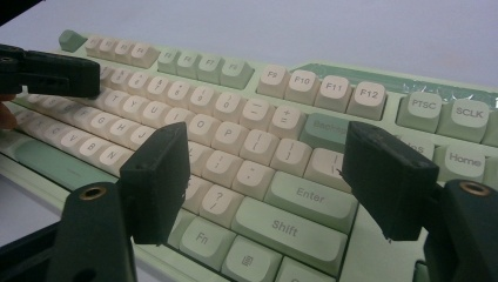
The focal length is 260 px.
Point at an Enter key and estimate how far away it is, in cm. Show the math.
Position in the image: (309, 195)
Edge pixels: (271, 184), (352, 215)
Size in the image = √((352 - 271)² + (215 - 184)²) = 87 px
Real size ≈ 3.9 cm
Distance from the camera = focal length × real size / size in the image = 260 × 3.9 / 87 = 11.7 cm
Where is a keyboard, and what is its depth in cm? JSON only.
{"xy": [206, 71], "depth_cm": 17.3}
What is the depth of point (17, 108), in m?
0.196
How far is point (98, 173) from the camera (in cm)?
15.0
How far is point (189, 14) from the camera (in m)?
0.301
